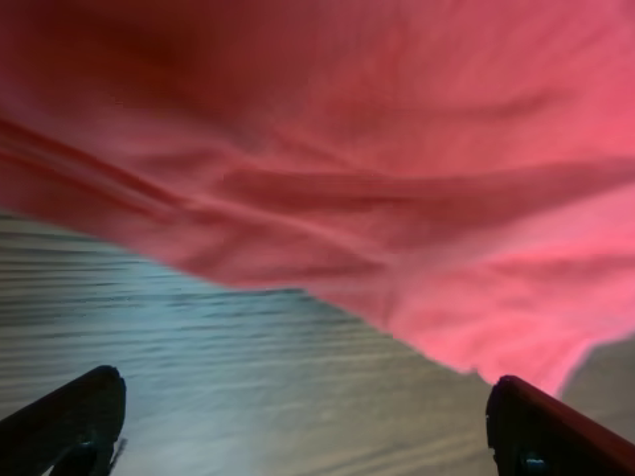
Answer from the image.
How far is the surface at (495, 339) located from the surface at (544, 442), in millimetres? 97
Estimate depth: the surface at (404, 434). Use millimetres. 200
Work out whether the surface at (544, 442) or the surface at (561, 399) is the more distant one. surface at (561, 399)
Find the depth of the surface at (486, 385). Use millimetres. 200
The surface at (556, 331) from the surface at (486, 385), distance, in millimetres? 44
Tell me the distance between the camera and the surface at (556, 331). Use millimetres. 174
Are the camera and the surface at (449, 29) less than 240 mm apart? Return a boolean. true
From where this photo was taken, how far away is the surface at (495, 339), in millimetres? 167
